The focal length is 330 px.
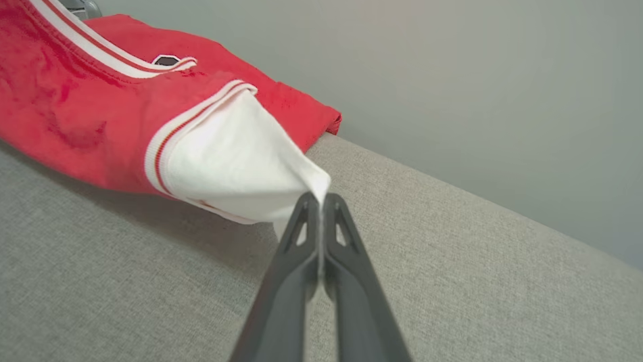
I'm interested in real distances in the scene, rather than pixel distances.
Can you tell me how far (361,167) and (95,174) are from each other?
214 mm

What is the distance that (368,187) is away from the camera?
297 mm

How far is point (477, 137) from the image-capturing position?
47.7 centimetres

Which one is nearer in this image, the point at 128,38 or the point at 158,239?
the point at 158,239

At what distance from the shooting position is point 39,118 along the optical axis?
210 millimetres

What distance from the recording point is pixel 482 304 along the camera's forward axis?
24.2 centimetres

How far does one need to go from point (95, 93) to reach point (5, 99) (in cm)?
7.2

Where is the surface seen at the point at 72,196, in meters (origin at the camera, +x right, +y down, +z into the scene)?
(-0.175, 0.011, 0.224)

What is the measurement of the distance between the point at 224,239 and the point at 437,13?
1.175 ft

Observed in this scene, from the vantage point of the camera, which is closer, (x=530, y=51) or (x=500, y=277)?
(x=500, y=277)

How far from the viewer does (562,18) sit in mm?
346

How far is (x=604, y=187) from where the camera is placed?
44.2 cm

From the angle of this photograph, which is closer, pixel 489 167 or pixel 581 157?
pixel 581 157

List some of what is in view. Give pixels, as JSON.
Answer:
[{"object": "garment", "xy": [32, 77]}]

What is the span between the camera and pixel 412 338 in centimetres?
21.3

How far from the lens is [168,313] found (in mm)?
190

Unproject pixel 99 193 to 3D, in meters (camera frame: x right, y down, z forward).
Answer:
(-0.159, 0.009, 0.229)

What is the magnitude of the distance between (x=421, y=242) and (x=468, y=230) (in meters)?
0.054
